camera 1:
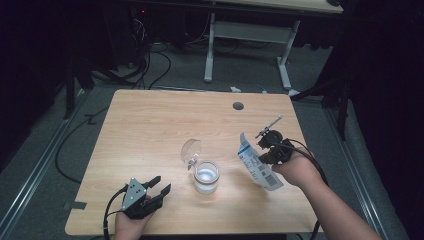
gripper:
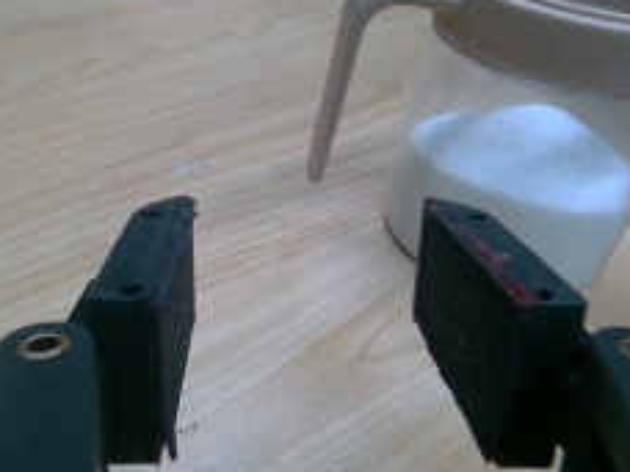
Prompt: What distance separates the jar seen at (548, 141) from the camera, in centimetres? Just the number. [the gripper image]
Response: 17.2

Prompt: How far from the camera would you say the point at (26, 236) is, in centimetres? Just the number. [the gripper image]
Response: 19.7

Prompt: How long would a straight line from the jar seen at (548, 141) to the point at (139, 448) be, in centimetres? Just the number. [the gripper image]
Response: 14.0

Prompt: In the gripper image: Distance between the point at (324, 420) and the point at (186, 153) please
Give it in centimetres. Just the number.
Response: 13.4

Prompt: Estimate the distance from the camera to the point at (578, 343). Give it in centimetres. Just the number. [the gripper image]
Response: 7.5

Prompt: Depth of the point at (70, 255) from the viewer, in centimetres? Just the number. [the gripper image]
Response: 19.3

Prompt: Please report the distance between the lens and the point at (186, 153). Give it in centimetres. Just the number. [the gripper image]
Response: 24.9

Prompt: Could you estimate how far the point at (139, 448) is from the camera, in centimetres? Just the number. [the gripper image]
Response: 7.6

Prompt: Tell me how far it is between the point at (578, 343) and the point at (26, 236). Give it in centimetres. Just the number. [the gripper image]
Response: 17.9

